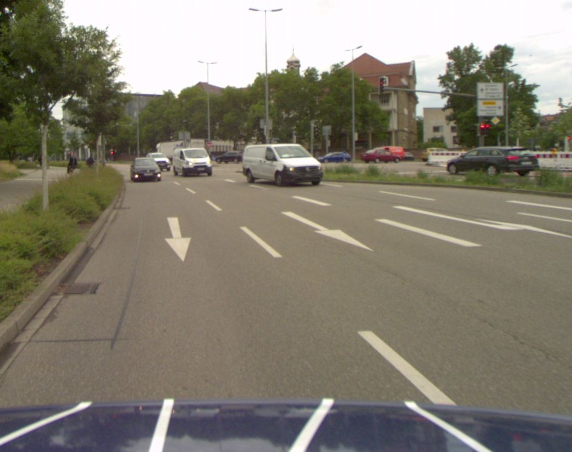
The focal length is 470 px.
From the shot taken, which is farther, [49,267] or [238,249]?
[238,249]

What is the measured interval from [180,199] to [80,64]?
32.0 ft

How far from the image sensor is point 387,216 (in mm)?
12496

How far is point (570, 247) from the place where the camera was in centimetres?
884

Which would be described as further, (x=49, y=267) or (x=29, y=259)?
(x=49, y=267)

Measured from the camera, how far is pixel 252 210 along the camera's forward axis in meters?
13.8

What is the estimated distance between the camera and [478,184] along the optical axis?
737 inches

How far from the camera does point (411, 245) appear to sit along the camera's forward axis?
880 centimetres

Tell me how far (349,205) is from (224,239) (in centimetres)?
629

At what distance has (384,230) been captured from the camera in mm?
10324

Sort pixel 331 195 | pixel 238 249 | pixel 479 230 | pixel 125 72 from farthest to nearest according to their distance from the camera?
pixel 125 72
pixel 331 195
pixel 479 230
pixel 238 249

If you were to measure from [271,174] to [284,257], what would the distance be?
44.9 ft

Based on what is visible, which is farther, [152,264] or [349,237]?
[349,237]

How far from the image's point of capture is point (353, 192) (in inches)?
735

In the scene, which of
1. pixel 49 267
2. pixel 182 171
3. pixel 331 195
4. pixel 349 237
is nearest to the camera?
pixel 49 267

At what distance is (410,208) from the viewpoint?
45.4 feet

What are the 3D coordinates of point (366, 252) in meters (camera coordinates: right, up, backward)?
(1.16, -0.39, -8.31)

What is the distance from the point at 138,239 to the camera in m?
9.24

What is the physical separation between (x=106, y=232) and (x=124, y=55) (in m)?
11.7

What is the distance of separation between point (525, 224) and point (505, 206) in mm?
3238

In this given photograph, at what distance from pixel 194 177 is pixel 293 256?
24762 millimetres

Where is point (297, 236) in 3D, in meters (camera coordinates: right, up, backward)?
(0.11, -0.18, -9.70)

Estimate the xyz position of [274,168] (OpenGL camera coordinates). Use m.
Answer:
(-0.68, 2.53, -21.05)
